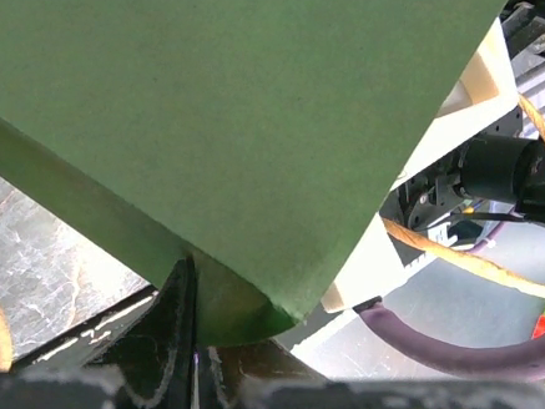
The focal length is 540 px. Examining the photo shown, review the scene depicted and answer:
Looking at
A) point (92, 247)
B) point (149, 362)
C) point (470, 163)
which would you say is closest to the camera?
point (149, 362)

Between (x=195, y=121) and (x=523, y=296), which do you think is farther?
(x=523, y=296)

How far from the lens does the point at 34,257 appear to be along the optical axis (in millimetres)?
304

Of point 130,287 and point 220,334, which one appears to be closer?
point 220,334

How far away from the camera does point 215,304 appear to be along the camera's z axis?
0.10m

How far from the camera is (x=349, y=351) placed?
1.704 ft

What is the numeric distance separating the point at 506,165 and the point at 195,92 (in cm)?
46.8

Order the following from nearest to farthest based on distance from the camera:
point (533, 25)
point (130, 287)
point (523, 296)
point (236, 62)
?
1. point (236, 62)
2. point (533, 25)
3. point (130, 287)
4. point (523, 296)

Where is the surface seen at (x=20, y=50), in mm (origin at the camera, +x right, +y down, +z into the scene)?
(-49, -30, 99)

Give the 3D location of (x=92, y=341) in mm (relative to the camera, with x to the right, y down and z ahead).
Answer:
(-118, 89, 340)

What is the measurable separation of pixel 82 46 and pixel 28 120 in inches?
0.70

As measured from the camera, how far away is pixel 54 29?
3.95 inches

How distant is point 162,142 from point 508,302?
27.51 inches

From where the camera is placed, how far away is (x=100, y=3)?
10.2 cm

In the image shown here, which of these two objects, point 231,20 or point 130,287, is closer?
point 231,20

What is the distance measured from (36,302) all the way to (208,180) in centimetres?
25.8

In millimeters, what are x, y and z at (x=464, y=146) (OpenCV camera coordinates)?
(183, -56, 547)

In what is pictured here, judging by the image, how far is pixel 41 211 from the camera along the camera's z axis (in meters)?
0.30

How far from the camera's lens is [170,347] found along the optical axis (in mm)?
86

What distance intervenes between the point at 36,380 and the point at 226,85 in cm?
7.4

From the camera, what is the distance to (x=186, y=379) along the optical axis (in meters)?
0.07

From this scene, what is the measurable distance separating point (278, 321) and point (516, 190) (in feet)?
1.53

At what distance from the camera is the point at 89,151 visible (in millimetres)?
97
